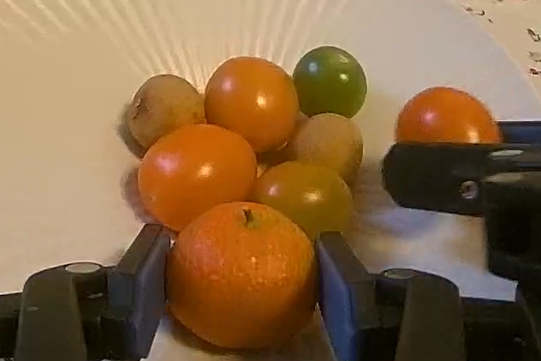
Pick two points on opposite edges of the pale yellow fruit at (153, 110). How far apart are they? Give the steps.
Physical span ≈ 2.5 cm
Edge pixels: (127, 123), (197, 90)
Apparent span = √((197 − 127)² + (123 − 90)²) = 77 px
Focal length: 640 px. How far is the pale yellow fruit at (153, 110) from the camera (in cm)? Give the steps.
Depth = focal length × physical span ÷ apparent span = 640 × 2.5 ÷ 77 = 20.8 cm
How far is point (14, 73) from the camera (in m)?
0.200
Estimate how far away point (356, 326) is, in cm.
9.9
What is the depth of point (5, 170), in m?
0.173
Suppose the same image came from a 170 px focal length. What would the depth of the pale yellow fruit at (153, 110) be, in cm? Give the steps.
Depth = focal length × physical span ÷ apparent span = 170 × 2.5 ÷ 77 = 5.5 cm
